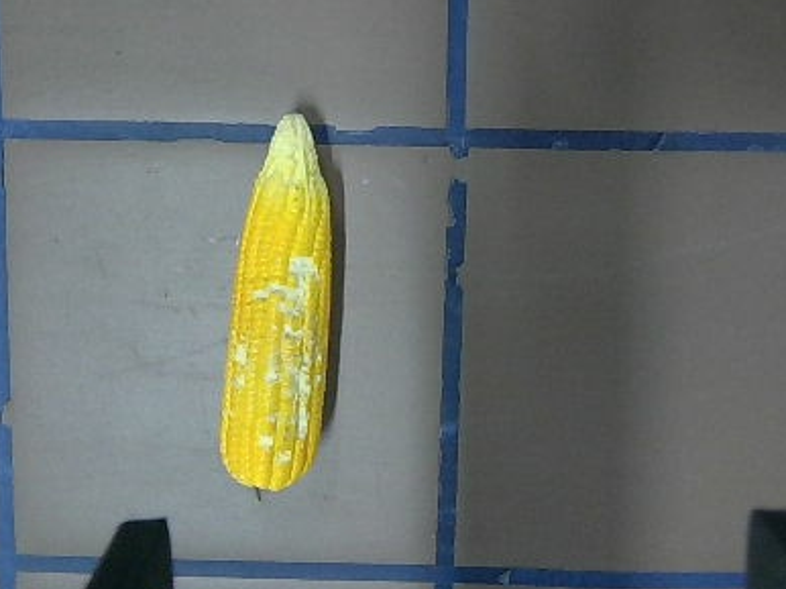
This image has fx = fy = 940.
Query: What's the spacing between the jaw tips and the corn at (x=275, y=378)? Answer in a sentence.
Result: The corn at (x=275, y=378) sits 11.8in from the gripper's fingertips.
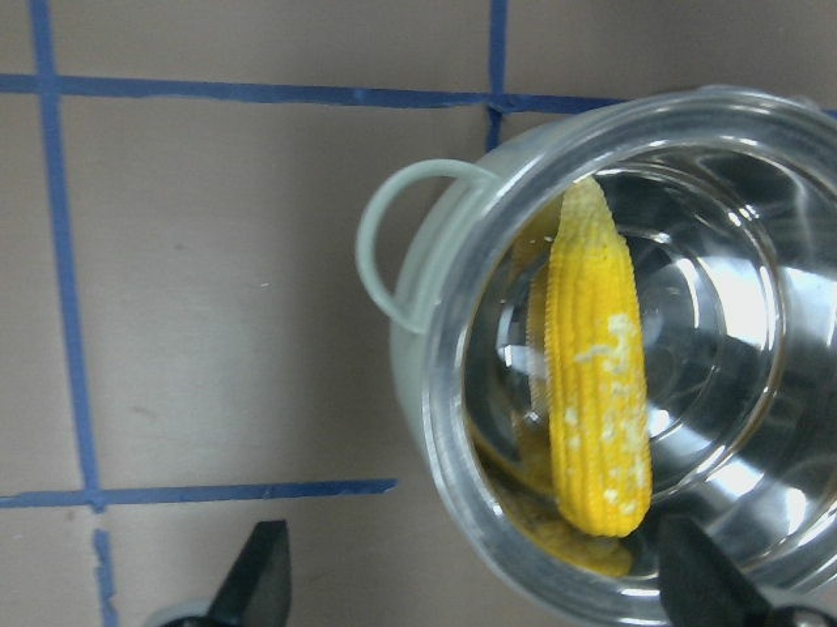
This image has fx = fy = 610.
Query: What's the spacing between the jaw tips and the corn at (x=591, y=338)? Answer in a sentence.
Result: The corn at (x=591, y=338) sits 6.0in from the gripper's fingertips.
